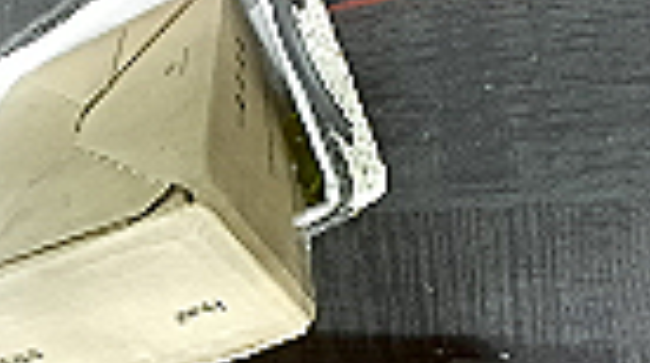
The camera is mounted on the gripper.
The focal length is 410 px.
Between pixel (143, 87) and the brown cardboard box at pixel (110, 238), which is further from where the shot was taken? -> pixel (143, 87)
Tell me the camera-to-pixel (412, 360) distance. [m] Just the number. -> 0.490
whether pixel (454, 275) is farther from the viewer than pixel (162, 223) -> yes
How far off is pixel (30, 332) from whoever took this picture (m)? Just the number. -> 0.234
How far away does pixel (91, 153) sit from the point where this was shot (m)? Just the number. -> 0.278
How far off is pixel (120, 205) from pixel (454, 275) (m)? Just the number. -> 0.377
